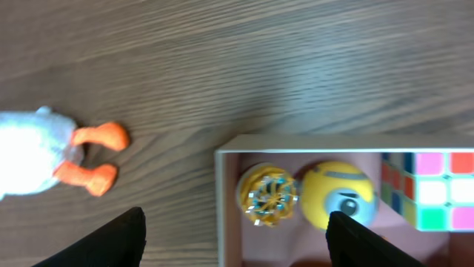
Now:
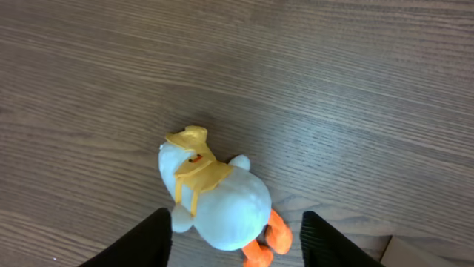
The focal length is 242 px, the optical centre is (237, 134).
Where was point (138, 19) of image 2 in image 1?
out of view
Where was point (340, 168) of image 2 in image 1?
[159, 91]
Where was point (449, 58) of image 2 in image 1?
out of view
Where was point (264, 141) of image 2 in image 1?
[82, 100]
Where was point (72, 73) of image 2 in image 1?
out of view
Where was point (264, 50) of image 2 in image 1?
[42, 14]
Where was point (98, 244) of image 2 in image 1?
out of view
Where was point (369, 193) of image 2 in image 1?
[197, 102]
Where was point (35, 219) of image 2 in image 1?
out of view
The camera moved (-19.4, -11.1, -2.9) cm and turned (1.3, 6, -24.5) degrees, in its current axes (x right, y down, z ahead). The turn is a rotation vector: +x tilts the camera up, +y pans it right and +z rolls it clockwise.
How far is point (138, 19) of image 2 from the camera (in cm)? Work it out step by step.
Same point in image 1: out of view, so can't triangulate
Estimated depth ≈ 28.0 cm
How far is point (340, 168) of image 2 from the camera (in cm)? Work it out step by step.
Same point in image 1: (159, 91)
Lens distortion: small
Corrected for the turn = (159, 91) rotated by (-1.3, -6, 24.5) degrees = (156, 60)
Disparity in x = 156 - 340 = -184 px
Pixels from centre = 156 - 237 = -81 px
Depth = (focal length * move right - pixels from centre * move ahead) / disparity = (242 * (-19.4) - (-81) * (-2.9)) / (-184) = (-4694.8 - 234.9) / (-184) = -4929.7 / (-184) = 26.8 cm
